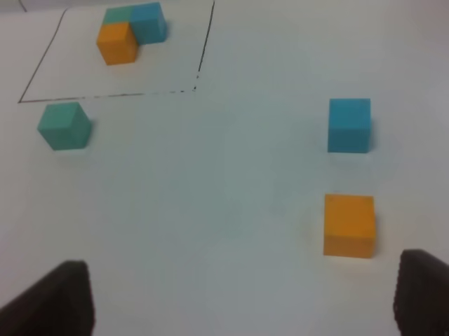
> longest dimension the loose blue cube at (349, 125)
2.1 inches.
> In terms of depth, which comes first from the camera: the loose orange cube at (349, 225) or the template?
The loose orange cube.
> What's the grasp width for the loose blue cube at (349, 125)?
1.5 inches.
> Is the loose teal cube at (64, 125)'s width under 4 inches?
Yes.
> What width must the gripper clear to close on the loose orange cube at (349, 225)?
1.6 inches.
> distance from camera to the loose blue cube at (349, 125)?
16.4 inches.
> How far is the loose teal cube at (64, 125) from me, looking through this camera?
18.7 inches.
